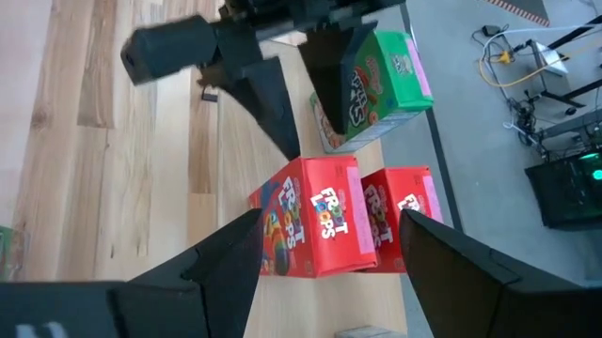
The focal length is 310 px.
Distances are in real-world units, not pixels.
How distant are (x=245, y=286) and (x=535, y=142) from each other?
3.117m

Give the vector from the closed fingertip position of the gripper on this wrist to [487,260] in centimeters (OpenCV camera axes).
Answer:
(3.0, 0.1, -4.2)

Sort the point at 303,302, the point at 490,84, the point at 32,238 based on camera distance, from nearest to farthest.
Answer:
the point at 303,302
the point at 32,238
the point at 490,84

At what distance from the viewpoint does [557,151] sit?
2523 millimetres

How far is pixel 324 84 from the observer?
0.226 metres

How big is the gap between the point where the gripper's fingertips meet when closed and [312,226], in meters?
0.063

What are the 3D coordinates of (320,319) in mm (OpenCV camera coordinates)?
(16, 139, 283)

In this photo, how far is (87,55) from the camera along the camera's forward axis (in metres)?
0.401

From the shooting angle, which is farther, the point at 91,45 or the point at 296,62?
the point at 91,45

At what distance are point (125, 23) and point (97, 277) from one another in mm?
348

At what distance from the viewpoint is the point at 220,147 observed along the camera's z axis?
0.290 meters

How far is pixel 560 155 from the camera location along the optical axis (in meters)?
2.491

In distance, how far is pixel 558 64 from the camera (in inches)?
112.89

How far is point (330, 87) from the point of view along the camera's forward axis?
22.3cm

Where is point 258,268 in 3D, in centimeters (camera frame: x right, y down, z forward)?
(-1.4, 3.0, 9.4)

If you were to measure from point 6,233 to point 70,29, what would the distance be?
0.278m

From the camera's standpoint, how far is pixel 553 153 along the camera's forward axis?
2500 mm

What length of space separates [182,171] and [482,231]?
2090 millimetres

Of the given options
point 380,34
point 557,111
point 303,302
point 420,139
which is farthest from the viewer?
point 557,111

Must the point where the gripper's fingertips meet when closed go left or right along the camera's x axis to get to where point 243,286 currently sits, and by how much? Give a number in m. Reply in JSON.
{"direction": "left", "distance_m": 0.027}

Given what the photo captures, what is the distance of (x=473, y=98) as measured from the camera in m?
2.356

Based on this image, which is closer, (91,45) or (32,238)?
(32,238)

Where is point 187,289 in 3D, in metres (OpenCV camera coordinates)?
(-0.020, 0.021, 0.053)

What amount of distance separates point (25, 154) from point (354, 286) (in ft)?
1.297

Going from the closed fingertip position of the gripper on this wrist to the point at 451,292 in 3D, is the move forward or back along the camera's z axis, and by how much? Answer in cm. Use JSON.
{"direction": "back", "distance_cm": 3.6}

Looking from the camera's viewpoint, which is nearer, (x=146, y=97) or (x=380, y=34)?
(x=380, y=34)

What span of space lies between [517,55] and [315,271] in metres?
3.555
